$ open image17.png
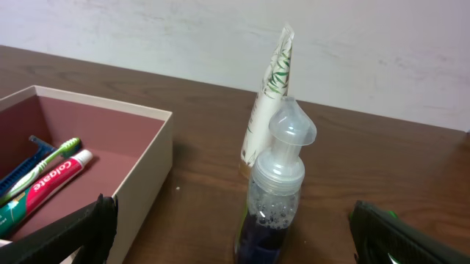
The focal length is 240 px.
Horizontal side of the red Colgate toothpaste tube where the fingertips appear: right
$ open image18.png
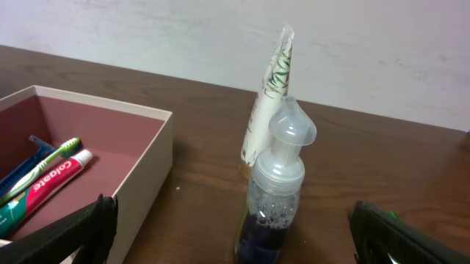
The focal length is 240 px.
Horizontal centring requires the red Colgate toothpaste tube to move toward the right.
